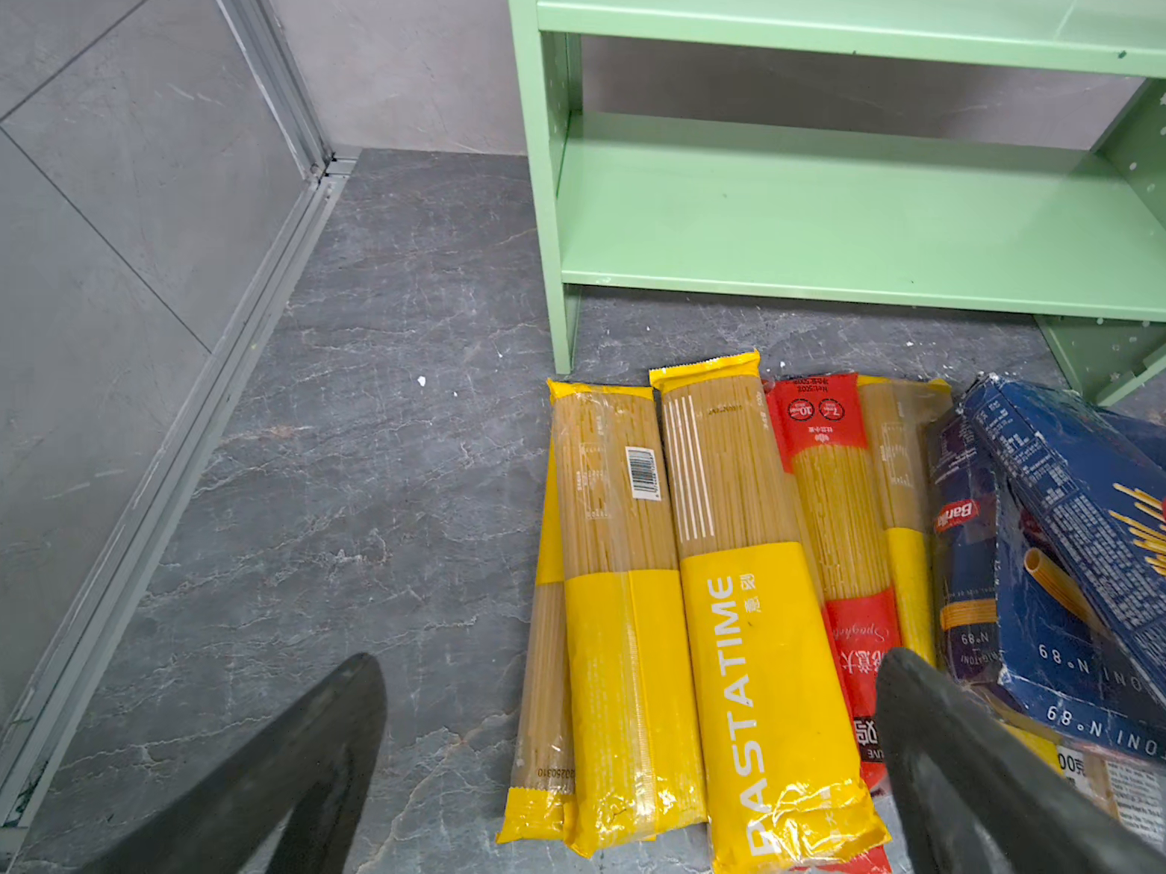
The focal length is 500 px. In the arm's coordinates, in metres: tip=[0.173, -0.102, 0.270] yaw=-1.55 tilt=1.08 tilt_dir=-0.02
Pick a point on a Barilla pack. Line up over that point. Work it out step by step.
Barilla pack: at (1155, 567)
Spot straight below the gripper: (599, 750)
Gap right in the picture ≈ 0.268 m
Gap up in the picture ≈ 0.068 m
Picture right, in the arm's axes = (cos(yaw), sin(yaw)) = (cos(-1.55), sin(-1.55)) = (0.021, -1.000)
Picture up, in the arm's axes = (-sin(yaw), cos(yaw)) = (1.000, 0.021)
Move = gap right × picture right + gap up × picture up = 0.268 × (0.021, -1.000) + 0.068 × (1.000, 0.021) = (0.074, -0.267) m
Goal = tip + move = (0.173, -0.102) + (0.074, -0.267) = (0.247, -0.369) m
Length of the move = √(0.074² + (-0.267)²) = 0.277 m
Lined up before the move (within 0.02 m)? 0.277 ≥ 0.02, so no
